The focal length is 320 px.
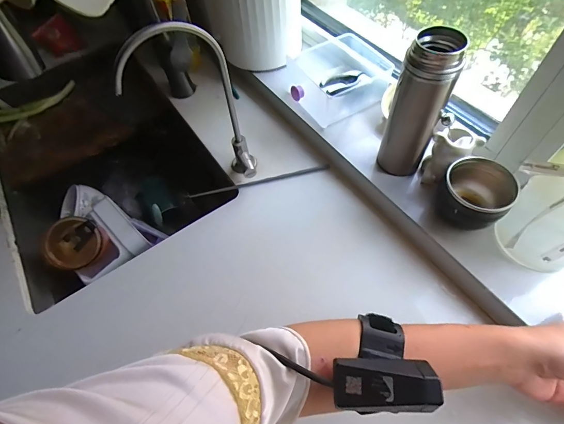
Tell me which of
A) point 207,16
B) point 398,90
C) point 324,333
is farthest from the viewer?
point 207,16

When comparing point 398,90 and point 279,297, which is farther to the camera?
point 279,297

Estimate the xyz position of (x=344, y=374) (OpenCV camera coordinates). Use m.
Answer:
(0.044, 0.114, 0.228)

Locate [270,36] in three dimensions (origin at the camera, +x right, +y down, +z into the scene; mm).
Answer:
(-20, -319, 589)

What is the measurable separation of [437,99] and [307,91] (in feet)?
0.77

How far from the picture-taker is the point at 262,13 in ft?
1.83

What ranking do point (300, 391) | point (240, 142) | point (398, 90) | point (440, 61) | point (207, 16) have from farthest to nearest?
1. point (207, 16)
2. point (240, 142)
3. point (398, 90)
4. point (440, 61)
5. point (300, 391)

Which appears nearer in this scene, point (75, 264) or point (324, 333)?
point (324, 333)

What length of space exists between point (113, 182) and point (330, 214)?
563mm

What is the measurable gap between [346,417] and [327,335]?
0.613 feet

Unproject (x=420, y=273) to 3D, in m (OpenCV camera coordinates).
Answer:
(0.207, 0.092, 0.483)

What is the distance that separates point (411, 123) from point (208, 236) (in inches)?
13.36

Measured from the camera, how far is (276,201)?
53.2 cm

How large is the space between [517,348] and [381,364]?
12.9 centimetres

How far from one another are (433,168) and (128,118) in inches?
23.03

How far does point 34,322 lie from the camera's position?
0.44 meters

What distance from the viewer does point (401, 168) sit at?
0.48m

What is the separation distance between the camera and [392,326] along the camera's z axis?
0.27 meters

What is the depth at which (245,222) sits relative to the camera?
0.53m

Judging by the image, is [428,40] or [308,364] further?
[428,40]

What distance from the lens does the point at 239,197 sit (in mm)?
526

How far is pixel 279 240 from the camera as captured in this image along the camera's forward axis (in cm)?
54.1

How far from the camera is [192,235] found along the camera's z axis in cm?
50.9
